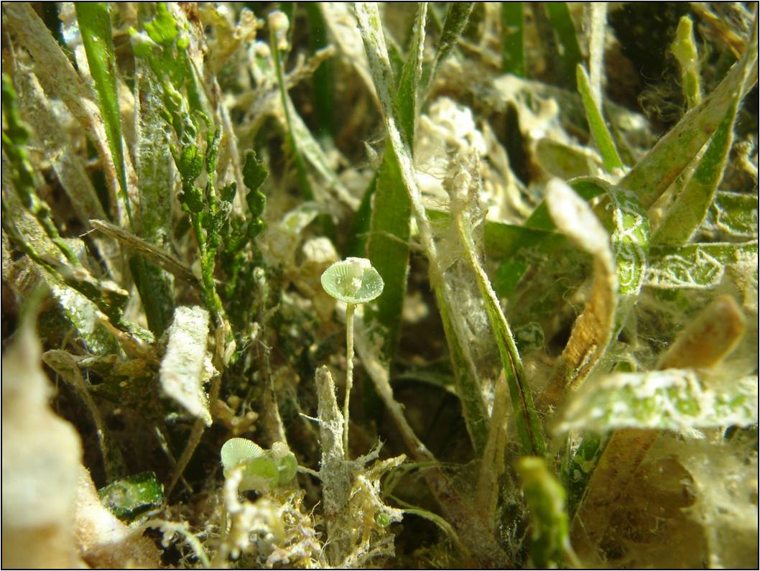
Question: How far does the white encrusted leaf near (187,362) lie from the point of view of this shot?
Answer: 9.7 centimeters

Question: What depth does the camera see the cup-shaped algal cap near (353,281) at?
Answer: 10.3 centimeters

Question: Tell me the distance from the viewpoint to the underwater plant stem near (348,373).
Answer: 10.7 centimeters

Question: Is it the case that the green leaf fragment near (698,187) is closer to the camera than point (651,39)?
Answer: yes

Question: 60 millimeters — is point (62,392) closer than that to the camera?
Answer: no

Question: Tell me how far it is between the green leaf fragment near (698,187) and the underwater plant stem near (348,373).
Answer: 5.5 centimeters

